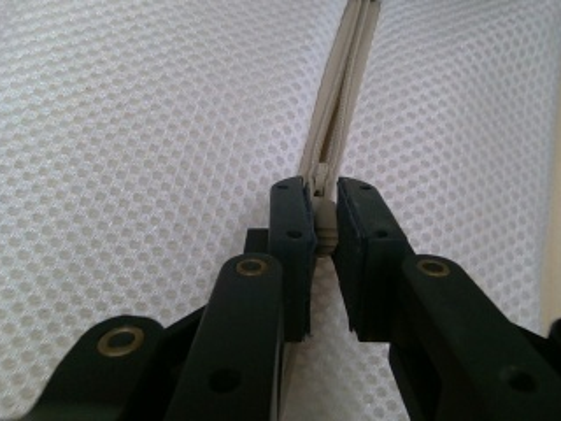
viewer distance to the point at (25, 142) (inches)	5
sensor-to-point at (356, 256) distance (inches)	3
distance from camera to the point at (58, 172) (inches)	5
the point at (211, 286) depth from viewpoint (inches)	4
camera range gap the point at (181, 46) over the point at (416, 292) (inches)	3
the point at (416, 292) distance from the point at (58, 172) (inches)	4
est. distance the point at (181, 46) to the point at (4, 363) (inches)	4
